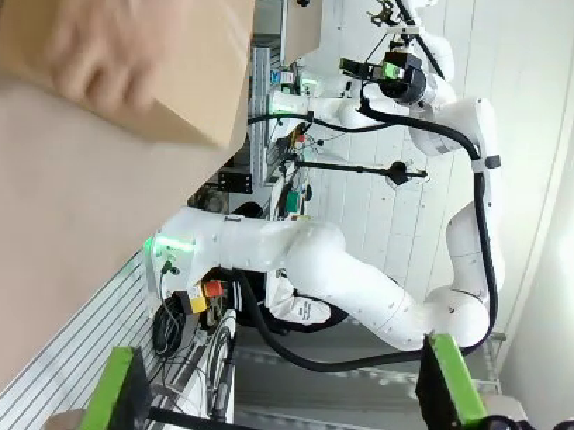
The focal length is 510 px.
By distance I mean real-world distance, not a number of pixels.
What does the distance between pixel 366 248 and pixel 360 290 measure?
2.793 meters

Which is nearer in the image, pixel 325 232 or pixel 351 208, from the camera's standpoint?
pixel 325 232

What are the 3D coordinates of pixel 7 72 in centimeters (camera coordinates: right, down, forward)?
(-21.8, -11.2, 34.9)

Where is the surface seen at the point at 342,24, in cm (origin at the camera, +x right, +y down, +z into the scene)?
(35.0, -115.1, 295.2)

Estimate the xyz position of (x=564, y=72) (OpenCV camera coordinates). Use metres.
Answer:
(1.779, -0.880, 2.837)

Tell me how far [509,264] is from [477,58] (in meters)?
1.448

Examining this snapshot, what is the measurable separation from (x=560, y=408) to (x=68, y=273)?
3039mm

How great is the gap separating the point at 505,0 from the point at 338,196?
5.740 ft

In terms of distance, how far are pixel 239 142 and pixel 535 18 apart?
2601mm

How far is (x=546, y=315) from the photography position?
119.88 inches

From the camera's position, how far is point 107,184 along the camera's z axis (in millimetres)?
546

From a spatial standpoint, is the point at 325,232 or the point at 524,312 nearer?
the point at 325,232

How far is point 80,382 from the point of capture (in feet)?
2.590

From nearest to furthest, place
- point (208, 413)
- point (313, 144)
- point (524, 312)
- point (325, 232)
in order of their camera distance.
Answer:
point (325, 232), point (208, 413), point (313, 144), point (524, 312)

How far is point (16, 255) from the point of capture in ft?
1.306

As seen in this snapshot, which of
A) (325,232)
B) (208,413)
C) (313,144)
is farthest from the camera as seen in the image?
(313,144)

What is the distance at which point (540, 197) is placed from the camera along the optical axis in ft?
10.369

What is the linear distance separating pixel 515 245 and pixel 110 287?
3125 millimetres

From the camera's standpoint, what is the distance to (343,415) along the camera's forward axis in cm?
314.8

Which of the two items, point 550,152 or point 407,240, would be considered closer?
point 550,152

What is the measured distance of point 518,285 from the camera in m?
3.443

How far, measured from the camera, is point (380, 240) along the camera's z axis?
367.2cm

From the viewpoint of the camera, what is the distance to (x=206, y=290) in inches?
46.45
